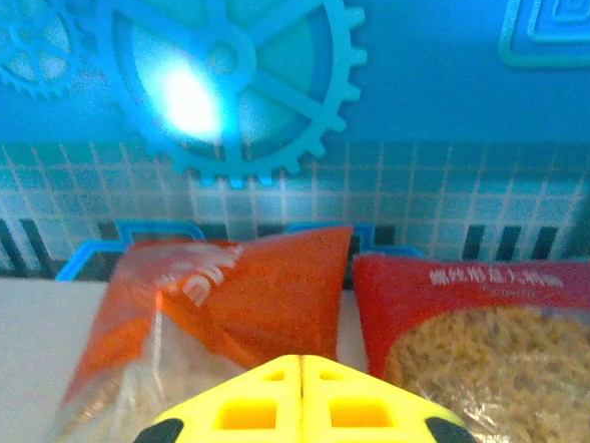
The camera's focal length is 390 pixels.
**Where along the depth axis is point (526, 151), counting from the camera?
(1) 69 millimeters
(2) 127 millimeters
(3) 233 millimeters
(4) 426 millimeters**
(4)

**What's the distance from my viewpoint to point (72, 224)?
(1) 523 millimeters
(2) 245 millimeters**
(1)

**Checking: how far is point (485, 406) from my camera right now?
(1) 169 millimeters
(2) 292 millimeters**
(1)

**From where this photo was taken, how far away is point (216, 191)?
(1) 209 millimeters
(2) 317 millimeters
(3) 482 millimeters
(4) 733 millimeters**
(3)

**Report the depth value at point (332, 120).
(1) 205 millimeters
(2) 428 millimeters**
(2)

